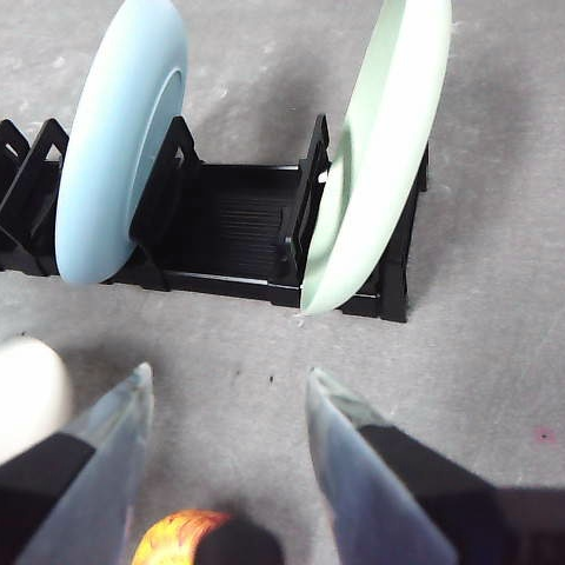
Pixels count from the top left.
What about the pale green plate at (379, 141), within 7 centimetres of the jaw tips? Reply YES or NO.
NO
Relative to the gripper's current aim, how far over and up or down is the light blue plate at (120, 141)? No need to be exact. Write numbers in words.
Six centimetres to the left, four centimetres up
What's the distance between the gripper's fingertips and the apple at (185, 539)? No need to be exact. Write numbers in words.
Seventeen centimetres
How far from the tips of my gripper is the plate rack at (232, 224)? No need to be exact. Write numbers in words.
Thirty centimetres
Would the gripper still be short of the light blue plate at (120, 141) after advancing 10 centimetres in the direction it points? Reply YES or NO.
YES
